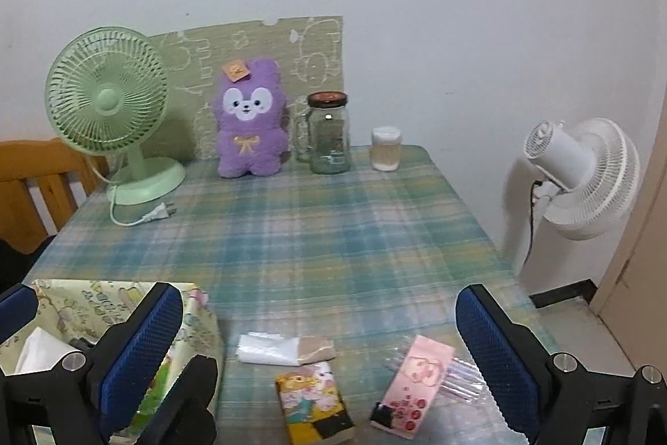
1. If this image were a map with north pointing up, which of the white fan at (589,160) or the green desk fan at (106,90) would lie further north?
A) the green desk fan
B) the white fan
A)
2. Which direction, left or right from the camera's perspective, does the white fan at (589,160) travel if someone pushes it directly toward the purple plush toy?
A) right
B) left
B)
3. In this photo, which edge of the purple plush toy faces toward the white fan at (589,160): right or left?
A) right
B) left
A)
